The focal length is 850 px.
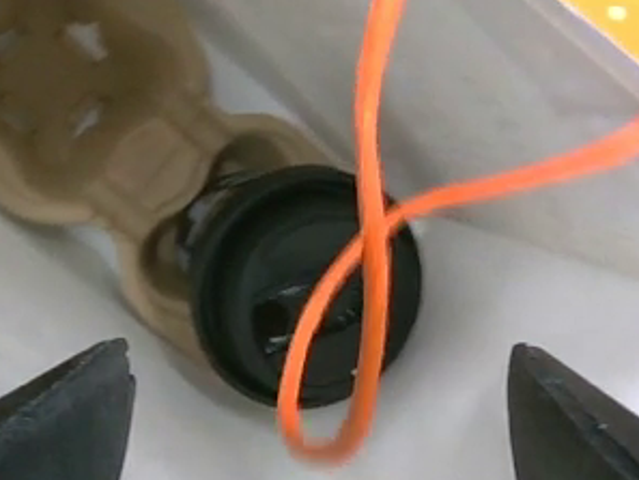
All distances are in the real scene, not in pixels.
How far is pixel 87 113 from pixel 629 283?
24.3cm

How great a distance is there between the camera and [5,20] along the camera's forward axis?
35.5 cm

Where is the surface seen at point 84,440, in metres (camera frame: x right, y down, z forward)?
(-0.035, 0.030, 0.127)

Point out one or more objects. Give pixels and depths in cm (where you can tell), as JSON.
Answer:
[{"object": "lidded cup", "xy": [297, 287], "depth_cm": 29.0}, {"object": "orange bag handle", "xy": [375, 72]}, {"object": "carrier", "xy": [39, 72], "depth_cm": 37.2}]

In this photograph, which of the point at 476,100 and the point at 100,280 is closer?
the point at 476,100

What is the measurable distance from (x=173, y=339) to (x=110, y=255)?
50 mm

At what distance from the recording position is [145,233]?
358mm

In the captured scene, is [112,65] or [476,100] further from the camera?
[112,65]

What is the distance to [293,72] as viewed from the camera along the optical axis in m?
0.34

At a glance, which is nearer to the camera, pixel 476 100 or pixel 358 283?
pixel 476 100

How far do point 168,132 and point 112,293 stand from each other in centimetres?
7.3

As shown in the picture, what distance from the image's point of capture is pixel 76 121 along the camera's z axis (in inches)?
14.57

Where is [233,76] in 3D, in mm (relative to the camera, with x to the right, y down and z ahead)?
(-38, -73, 380)

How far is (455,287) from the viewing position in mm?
305

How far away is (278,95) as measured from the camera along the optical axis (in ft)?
1.23

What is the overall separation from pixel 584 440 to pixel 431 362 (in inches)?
7.37

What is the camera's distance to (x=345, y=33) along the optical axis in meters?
0.27

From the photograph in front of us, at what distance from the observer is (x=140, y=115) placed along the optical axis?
356 millimetres
